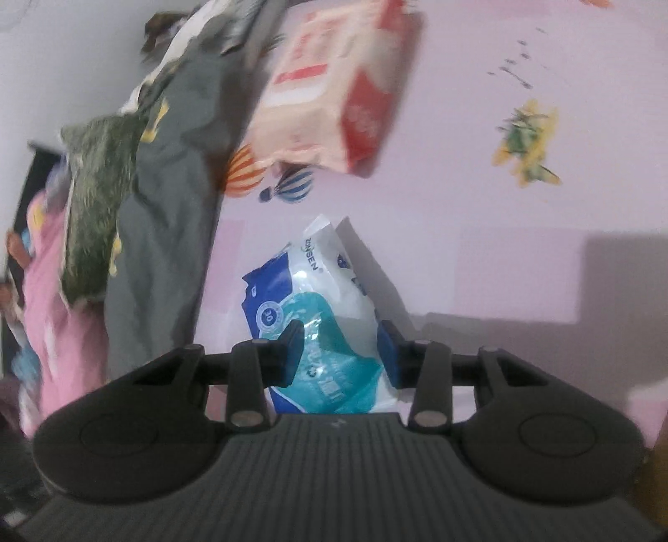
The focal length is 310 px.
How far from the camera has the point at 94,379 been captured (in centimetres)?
35.2

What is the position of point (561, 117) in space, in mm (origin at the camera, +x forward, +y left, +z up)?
(155, -148, 95)

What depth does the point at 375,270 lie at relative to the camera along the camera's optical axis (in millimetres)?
215

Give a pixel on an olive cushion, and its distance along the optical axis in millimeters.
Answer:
(96,208), 406 millimeters

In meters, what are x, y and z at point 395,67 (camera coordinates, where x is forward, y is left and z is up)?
(0.219, -0.046, 0.158)

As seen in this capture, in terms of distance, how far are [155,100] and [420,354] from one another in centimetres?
70.0

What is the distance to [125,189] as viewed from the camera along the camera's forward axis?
1.446 ft

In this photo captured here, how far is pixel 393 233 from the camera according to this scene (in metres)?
0.21

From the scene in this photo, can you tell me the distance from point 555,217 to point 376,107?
148 mm

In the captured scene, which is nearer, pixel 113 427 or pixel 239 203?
pixel 113 427

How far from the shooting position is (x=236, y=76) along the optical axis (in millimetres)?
302

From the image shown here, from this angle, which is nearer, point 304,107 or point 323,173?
point 304,107

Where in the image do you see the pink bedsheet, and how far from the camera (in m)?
(501, 271), 0.168 m

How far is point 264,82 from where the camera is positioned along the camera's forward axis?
319mm

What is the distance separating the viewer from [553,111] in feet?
0.52

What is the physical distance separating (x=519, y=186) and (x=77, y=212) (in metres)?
0.62

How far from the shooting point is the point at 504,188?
17.5 cm

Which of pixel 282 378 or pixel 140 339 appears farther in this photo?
pixel 140 339

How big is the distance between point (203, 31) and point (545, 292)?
487mm
